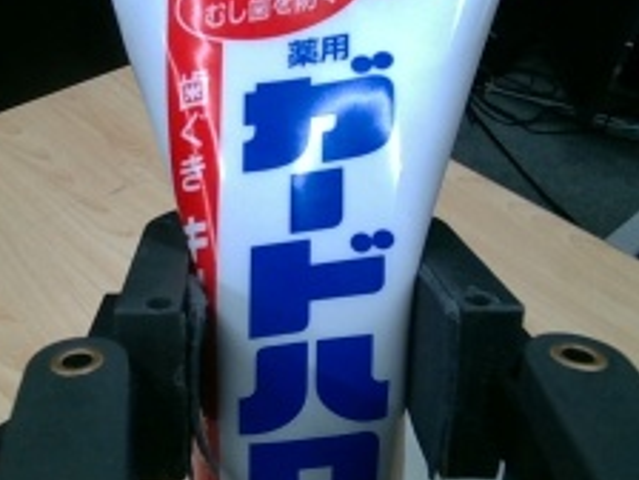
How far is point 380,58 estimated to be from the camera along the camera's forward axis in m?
0.074

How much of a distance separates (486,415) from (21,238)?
1.295 ft

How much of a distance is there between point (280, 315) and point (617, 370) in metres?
0.038

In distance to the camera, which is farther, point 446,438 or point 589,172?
point 589,172

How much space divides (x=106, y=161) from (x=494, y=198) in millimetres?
299

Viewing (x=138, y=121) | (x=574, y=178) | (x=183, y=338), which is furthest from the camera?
(x=574, y=178)

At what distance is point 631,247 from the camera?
4.632 feet

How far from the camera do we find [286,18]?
71mm

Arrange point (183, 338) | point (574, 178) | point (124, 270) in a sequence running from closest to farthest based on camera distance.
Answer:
1. point (183, 338)
2. point (124, 270)
3. point (574, 178)

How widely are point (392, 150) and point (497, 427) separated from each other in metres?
0.035

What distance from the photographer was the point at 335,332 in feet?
0.273

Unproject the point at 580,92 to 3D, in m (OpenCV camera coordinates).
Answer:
(0.743, -0.426, 1.870)

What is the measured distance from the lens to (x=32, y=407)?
2.31 inches

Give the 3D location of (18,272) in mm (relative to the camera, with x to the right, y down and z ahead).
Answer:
(-194, 22, 380)

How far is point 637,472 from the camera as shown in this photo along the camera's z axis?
2.25 inches

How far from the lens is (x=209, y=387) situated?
86 millimetres

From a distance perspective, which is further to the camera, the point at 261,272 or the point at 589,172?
the point at 589,172

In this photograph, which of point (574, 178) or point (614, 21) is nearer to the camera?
point (574, 178)

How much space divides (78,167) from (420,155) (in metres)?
0.437

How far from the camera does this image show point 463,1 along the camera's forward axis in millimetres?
73

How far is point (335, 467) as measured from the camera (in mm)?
89

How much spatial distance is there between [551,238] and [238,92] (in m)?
0.421

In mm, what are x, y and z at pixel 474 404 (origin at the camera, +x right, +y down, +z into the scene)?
(18, 19, 77)
